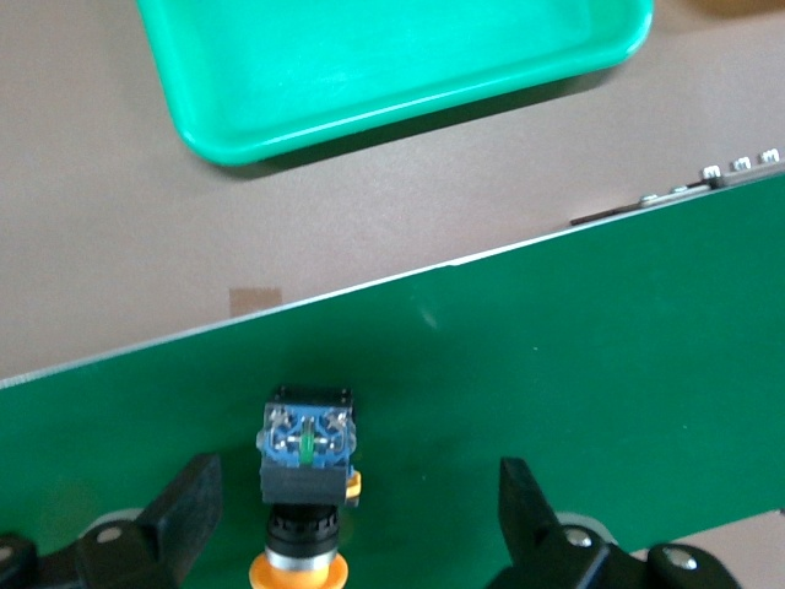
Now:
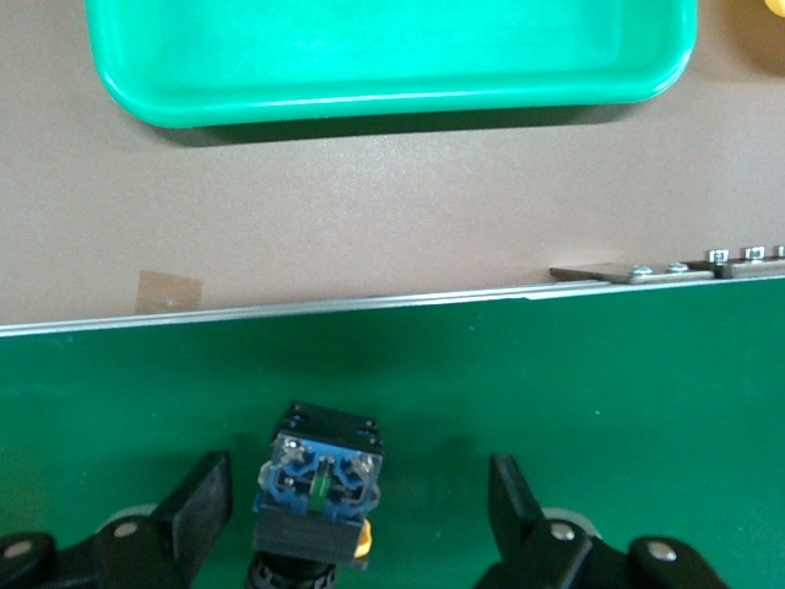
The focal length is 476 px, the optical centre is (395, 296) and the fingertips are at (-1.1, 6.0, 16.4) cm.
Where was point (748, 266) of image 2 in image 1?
[738, 174]
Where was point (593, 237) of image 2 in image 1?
[602, 187]
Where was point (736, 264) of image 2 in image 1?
[727, 174]
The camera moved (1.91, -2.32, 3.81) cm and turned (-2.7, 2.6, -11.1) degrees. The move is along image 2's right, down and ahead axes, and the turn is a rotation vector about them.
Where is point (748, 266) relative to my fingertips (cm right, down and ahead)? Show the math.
In image 1: (738, 174)
Lens distortion: small
Corrected for the turn = (738, 174) rotated by (2.7, -2.6, 11.1) degrees = (728, 219)
Shift in y = 219 - 266 = -47 px
Pixels from centre = 219 - 296 = -77 px
Depth = (focal length · move down - pixels from centre · move ahead) / shift = (476 · (-2.32) - (-77) · 3.81) / (-47) = (-1104.32 - (-293.37)) / (-47) = -810.95 / (-47) = 17.3 cm
Right of the camera = (x - centre x) · depth / focal length = (748 - 395) · 17.3 / 476 = 12.8 cm
Down from the camera = (y - centre y) · depth / focal length = (266 - 296) · 17.3 / 476 = -1.1 cm
Offset = (right, down, depth) - fingertips = (12.8, -1.1, 17.3) - (-1.1, 6.0, 16.4) = (13.9, -7.1, 0.9) cm
Between the fingers? no
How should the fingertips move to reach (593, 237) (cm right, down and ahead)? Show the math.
In image 1: (602, 187)
Lens distortion: small
Corrected for the turn = (602, 187) rotated by (2.7, -2.6, 11.1) degrees = (598, 205)
Shift in y = 205 - 237 = -32 px
Pixels from centre = 205 - 296 = -91 px
Depth = (focal length · move down - pixels from centre · move ahead) / shift = (476 · (-2.32) - (-91) · 3.81) / (-32) = (-1104.32 - (-346.71)) / (-32) = -757.61 / (-32) = 23.7 cm
Right of the camera = (x - centre x) · depth / focal length = (593 - 395) · 23.7 / 476 = 9.9 cm
Down from the camera = (y - centre y) · depth / focal length = (237 - 296) · 23.7 / 476 = -2.9 cm
Offset = (right, down, depth) - fingertips = (9.9, -2.9, 23.7) - (-1.1, 6.0, 16.4) = (11.0, -8.9, 7.3) cm
Between the fingers? no
